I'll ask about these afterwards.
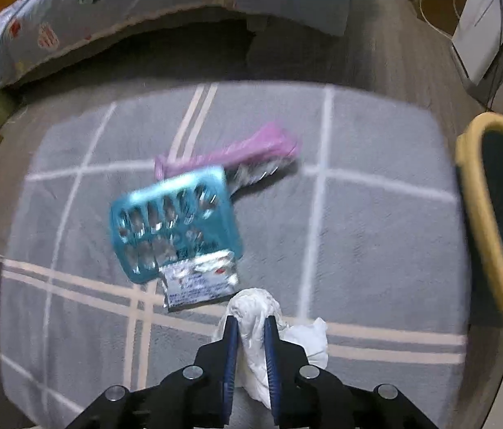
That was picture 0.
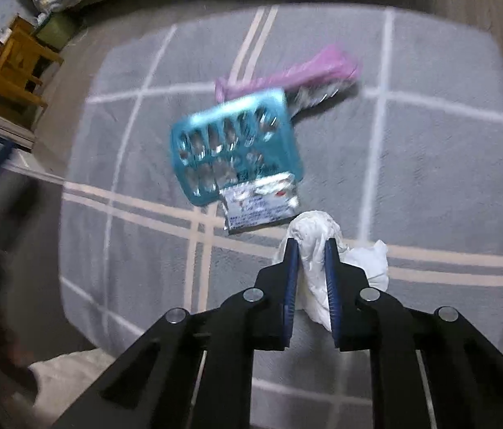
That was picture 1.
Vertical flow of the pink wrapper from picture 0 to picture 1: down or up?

up

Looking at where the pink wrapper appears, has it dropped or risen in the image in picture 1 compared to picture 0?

risen

